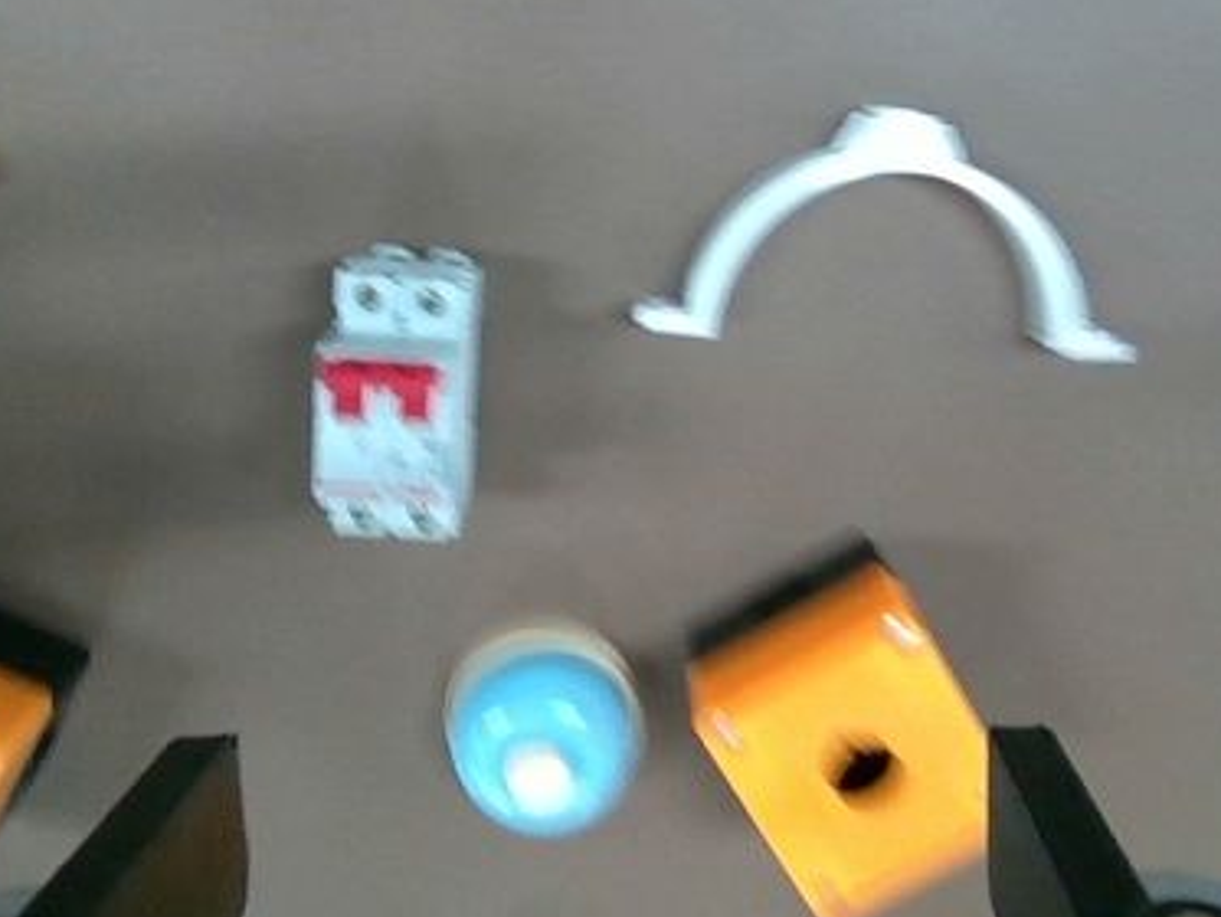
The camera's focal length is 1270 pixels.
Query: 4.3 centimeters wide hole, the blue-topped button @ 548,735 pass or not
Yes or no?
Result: No.
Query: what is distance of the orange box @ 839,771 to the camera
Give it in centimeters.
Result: Approximately 37.8 centimeters.
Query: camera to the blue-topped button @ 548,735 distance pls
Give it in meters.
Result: 0.391 meters, roughly.
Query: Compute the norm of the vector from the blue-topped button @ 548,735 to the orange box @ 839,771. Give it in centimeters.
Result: I get 9.0 centimeters.
